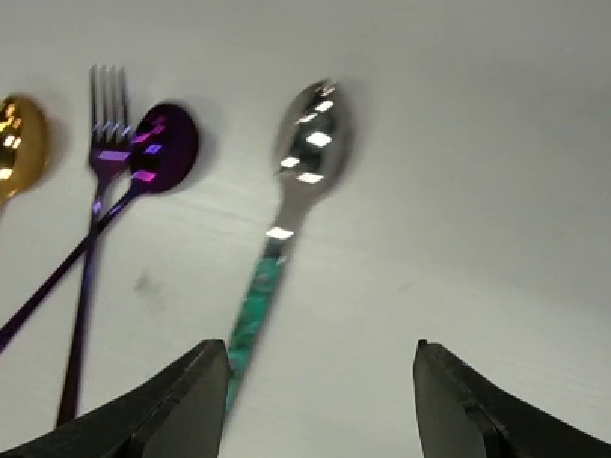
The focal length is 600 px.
- shallower of the spot at x=190, y=363 and the spot at x=202, y=211: the spot at x=190, y=363
- the spot at x=420, y=318 distance from lens: 30.6 cm
- the spot at x=278, y=318 z-depth: 31.2 cm
- direct distance the spot at x=175, y=241–the spot at x=42, y=383: 10.6 cm
- depth at the spot at x=254, y=119: 33.0 cm
